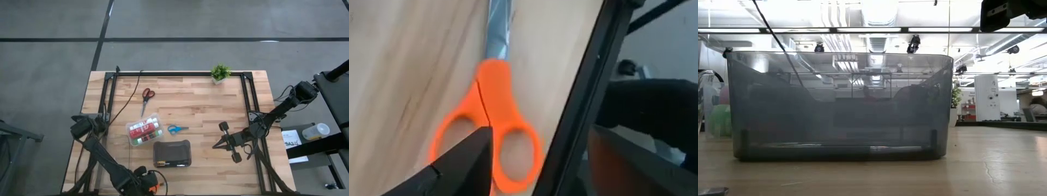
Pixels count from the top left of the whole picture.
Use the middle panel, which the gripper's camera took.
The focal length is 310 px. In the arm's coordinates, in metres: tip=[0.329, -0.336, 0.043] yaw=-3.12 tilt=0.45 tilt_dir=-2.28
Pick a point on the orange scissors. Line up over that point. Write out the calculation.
Orange scissors: at (491, 115)
Spot straight below the gripper: (503, 119)
Offset right in the image ≈ -0.006 m
Offset up in the image ≈ 0.002 m
Image right, in the arm's axes = (cos(yaw), sin(yaw)) = (cos(-3.12), sin(-3.12)) = (-1.000, -0.022)
Image up, in the arm's axes = (-sin(yaw), cos(yaw)) = (0.022, -1.000)
Move = offset right × image right + offset up × image up = -0.006 × (-1.000, -0.022) + 0.002 × (0.022, -1.000) = (0.006, -0.002) m
New position = tip + move = (0.329, -0.336) + (0.006, -0.002) = (0.335, -0.338) m
Length of the move = √(0.006² + (-0.002)²) = 0.006 m
Lined up already (within 0.02 m)? 0.006 < 0.02, so yes
